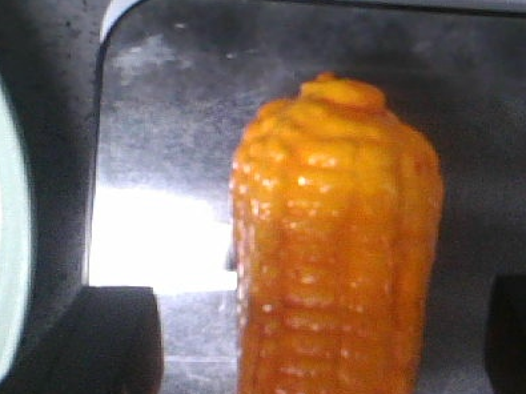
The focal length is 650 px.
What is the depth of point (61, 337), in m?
0.088
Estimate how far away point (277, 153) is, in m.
0.128
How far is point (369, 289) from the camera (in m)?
0.125
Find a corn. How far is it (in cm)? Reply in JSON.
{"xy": [334, 286], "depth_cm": 12.4}
